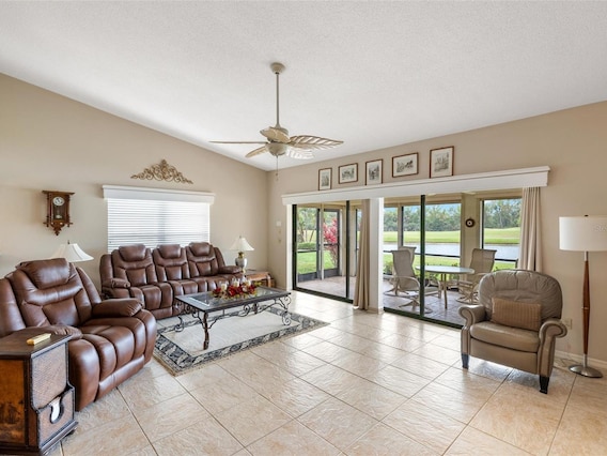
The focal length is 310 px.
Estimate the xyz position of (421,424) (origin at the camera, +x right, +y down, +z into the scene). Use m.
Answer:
(0.87, 1.45, 2.36)

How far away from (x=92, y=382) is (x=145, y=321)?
0.72 metres

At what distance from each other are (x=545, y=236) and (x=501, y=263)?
86cm

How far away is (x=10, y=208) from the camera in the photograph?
4.17 meters

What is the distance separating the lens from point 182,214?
5922mm

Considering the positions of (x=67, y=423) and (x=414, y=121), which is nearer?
(x=67, y=423)

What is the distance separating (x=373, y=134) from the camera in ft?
15.1

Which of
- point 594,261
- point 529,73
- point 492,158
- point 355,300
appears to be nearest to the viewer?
point 529,73

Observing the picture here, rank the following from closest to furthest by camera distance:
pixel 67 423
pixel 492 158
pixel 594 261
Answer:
pixel 67 423 → pixel 594 261 → pixel 492 158

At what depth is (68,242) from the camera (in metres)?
4.62

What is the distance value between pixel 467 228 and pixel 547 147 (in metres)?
1.45

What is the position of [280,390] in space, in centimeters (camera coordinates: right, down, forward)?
(-21, 144, 278)

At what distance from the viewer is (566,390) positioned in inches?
115

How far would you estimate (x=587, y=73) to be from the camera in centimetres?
287

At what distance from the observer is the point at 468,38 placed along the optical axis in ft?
8.14

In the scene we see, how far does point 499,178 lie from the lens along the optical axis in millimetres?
3965

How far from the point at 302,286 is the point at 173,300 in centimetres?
294

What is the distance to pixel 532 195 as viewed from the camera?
3.76m

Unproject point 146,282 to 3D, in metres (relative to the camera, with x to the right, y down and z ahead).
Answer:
(-2.50, 0.86, 4.90)

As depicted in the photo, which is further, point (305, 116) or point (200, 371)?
point (305, 116)

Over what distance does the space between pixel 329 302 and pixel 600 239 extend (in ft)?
12.8

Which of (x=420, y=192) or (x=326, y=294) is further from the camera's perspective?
(x=326, y=294)

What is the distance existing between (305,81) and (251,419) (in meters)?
3.18
